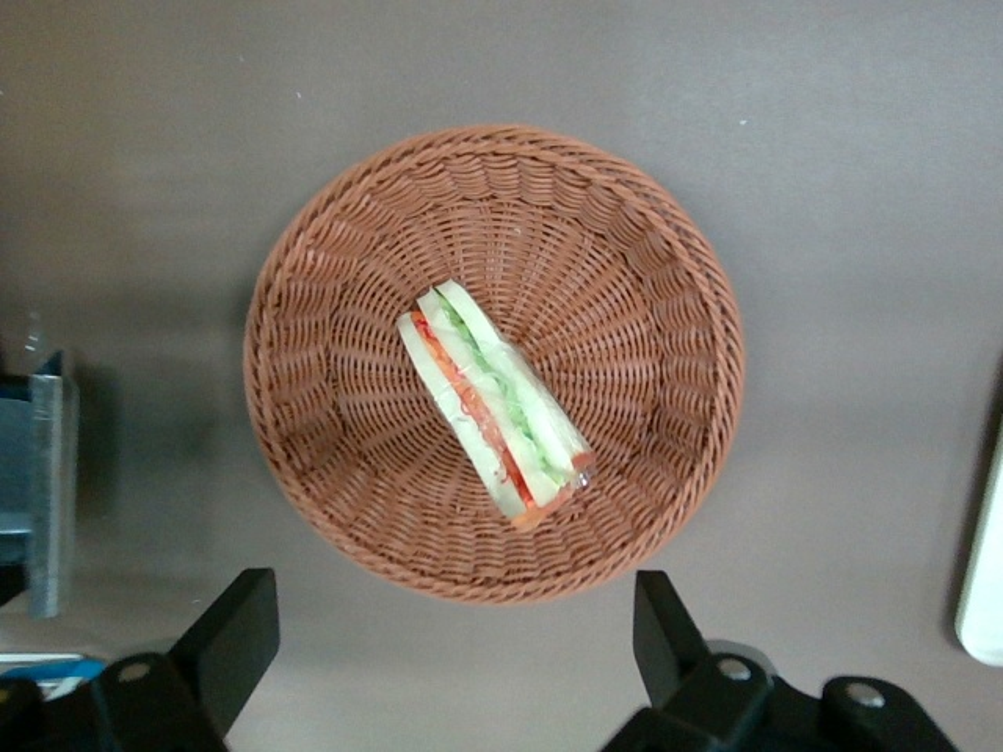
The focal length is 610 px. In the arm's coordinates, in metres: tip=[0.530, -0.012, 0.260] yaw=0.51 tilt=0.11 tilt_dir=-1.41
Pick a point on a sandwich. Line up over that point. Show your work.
Sandwich: at (530, 458)
Going straight down, the gripper lands at: (492, 402)
Gap right in the picture ~ 0.020 m
Gap up in the picture ~ -0.022 m
Picture right, in the arm's axes = (cos(yaw), sin(yaw)) = (cos(0.51), sin(0.51)) = (0.873, 0.488)
Picture up, in the arm's axes = (-sin(yaw), cos(yaw)) = (-0.488, 0.873)
Move = gap right * picture right + gap up * picture up = 0.020 * (0.873, 0.488) + (-0.022) * (-0.488, 0.873) = (0.028, -0.009) m
Target = tip + move = (0.530, -0.012) + (0.028, -0.009) = (0.558, -0.021) m
Distance to move = sqrt(0.028**2 + (-0.009)**2) = 0.029 m
Lined up before moving (within 0.02 m)? 0.029 >= 0.02, so no
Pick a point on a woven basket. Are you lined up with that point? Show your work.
Woven basket: at (583, 259)
Going straight down, the gripper lands at: (492, 402)
Gap right in the picture ~ 0.053 m
Gap up in the picture ~ 0.069 m
Picture right, in the arm's axes = (cos(yaw), sin(yaw)) = (cos(0.51), sin(0.51)) = (0.873, 0.488)
Picture up, in the arm's axes = (-sin(yaw), cos(yaw)) = (-0.488, 0.873)
Move = gap right * picture right + gap up * picture up = 0.053 * (0.873, 0.488) + 0.069 * (-0.488, 0.873) = (0.013, 0.086) m
Target = tip + move = (0.530, -0.012) + (0.013, 0.086) = (0.543, 0.074) m
Distance to move = sqrt(0.013**2 + 0.086**2) = 0.087 m
Lined up (within 0.02 m)? 0.087 >= 0.02, so no
